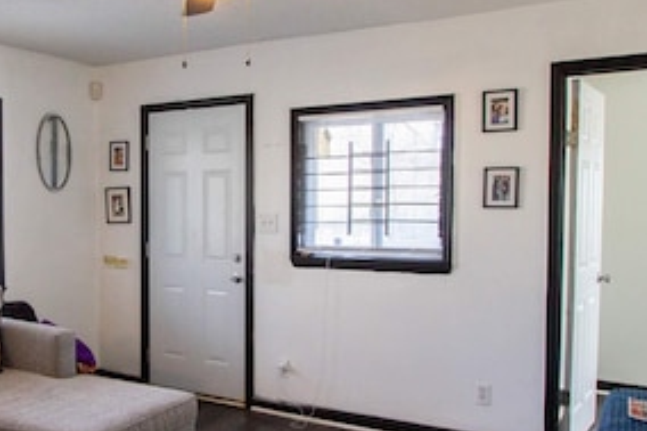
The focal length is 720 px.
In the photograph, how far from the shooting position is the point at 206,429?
4221mm

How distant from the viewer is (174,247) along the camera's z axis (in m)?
4.97

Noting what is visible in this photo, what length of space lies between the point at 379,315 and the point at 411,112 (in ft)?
3.92

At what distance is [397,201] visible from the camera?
173 inches

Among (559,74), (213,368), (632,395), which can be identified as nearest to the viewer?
(632,395)

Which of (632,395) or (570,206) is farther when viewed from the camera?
(570,206)

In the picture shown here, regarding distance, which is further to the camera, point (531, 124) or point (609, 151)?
point (609, 151)

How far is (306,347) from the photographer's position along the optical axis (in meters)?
4.58

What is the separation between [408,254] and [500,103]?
95cm

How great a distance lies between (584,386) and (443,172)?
4.92ft

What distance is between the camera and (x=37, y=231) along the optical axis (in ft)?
15.2

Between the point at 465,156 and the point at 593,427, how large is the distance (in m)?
1.87

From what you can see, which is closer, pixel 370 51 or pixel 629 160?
pixel 370 51

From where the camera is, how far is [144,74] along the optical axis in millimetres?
5029

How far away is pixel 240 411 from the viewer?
15.3ft

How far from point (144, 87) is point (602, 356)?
12.4 feet

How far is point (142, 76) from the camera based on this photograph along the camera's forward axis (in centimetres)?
504

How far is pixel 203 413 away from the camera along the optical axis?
4558mm

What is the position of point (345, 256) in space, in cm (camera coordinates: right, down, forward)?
(11, 25, 448)

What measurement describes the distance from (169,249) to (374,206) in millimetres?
1498

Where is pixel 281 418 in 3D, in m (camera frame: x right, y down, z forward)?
(-0.28, 1.28, 4.54)

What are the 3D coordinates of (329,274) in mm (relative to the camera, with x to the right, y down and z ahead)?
(13, 369, 4523)

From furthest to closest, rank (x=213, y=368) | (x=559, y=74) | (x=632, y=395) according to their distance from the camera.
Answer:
(x=213, y=368)
(x=559, y=74)
(x=632, y=395)
